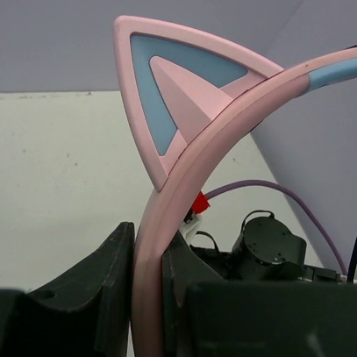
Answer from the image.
Operator: Give me the depth of pixel (32, 286).
Options: 2258 mm | 1135 mm | 570 mm
Robot: 570 mm
Operator: Between the pink headband at (229, 109) and pixel (292, 229), which is at greater depth?
Options: the pink headband at (229, 109) | pixel (292, 229)
Robot: pixel (292, 229)
Operator: What distance is pixel (201, 157) from the camera at?
Options: 105 mm | 73 mm
Robot: 105 mm
